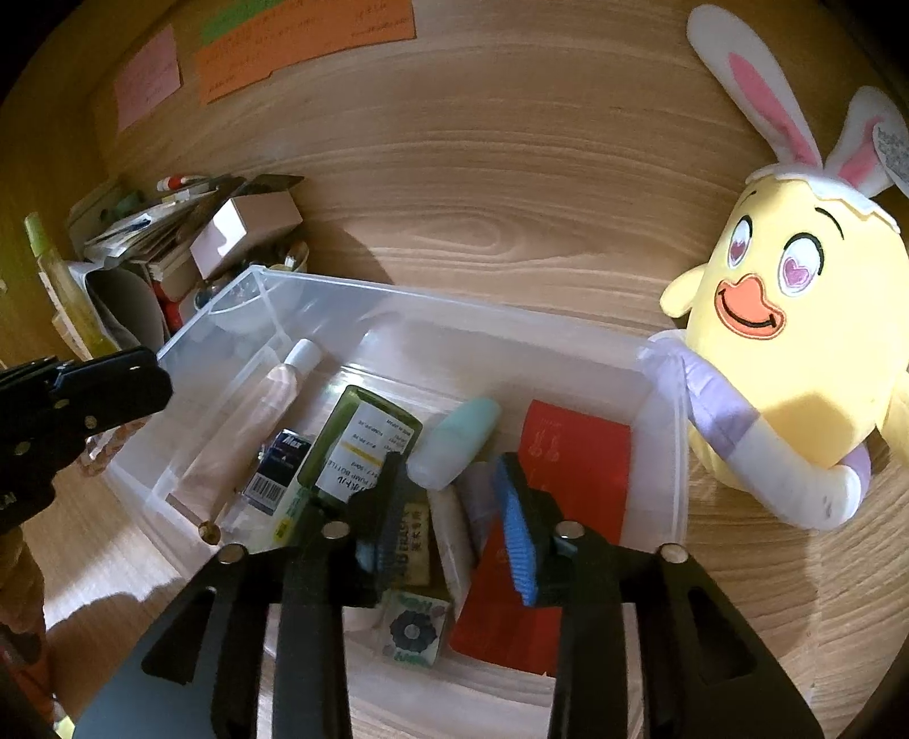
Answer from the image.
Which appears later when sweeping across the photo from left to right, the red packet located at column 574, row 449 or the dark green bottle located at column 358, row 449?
The red packet.

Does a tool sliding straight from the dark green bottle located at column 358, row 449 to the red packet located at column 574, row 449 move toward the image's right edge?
Yes.

